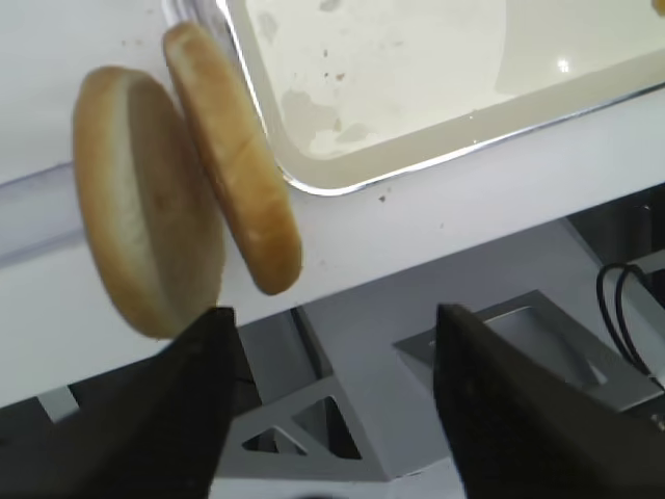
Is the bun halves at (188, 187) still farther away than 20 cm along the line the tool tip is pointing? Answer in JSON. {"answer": false}
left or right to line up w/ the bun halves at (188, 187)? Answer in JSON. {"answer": "left"}
